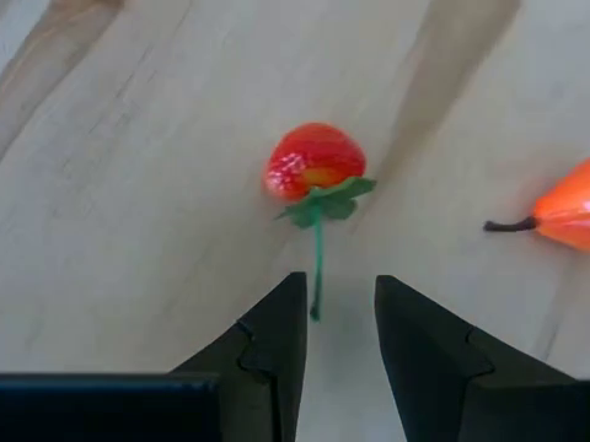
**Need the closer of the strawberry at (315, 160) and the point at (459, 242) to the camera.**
The strawberry at (315, 160).

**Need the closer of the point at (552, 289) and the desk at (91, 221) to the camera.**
The desk at (91, 221).

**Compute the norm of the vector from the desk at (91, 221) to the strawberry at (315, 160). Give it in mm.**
65 mm.

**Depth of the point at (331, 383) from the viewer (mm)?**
125 mm.

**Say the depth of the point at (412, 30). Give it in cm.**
13.6 cm.

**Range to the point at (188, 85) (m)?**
0.120 m.

